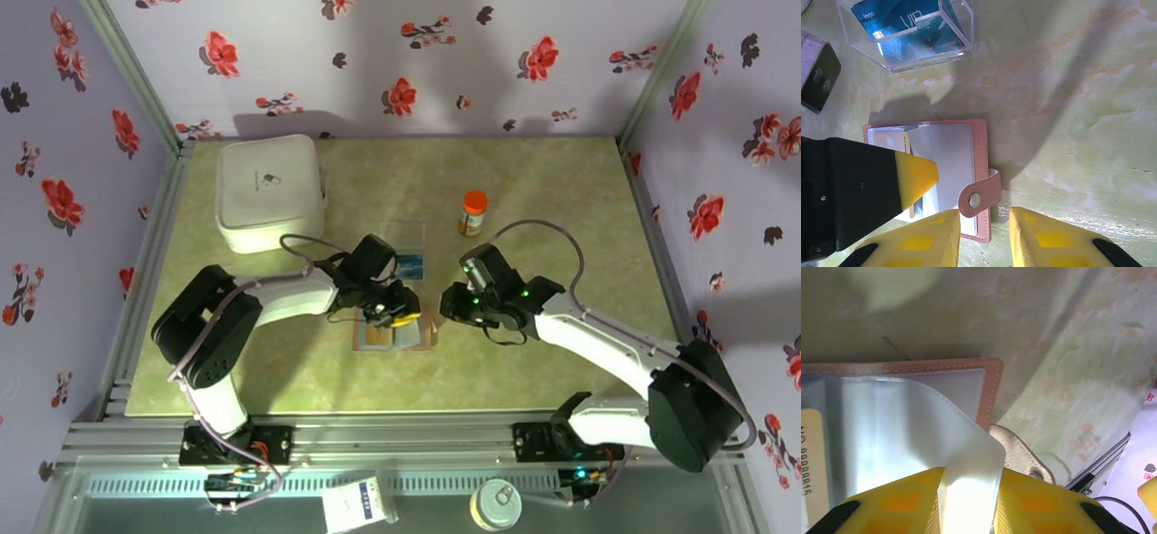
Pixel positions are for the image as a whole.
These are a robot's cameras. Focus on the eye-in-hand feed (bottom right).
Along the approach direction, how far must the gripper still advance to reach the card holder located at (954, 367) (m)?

0.02

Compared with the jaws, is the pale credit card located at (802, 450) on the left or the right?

left

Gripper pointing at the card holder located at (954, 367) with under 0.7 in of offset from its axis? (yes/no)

no

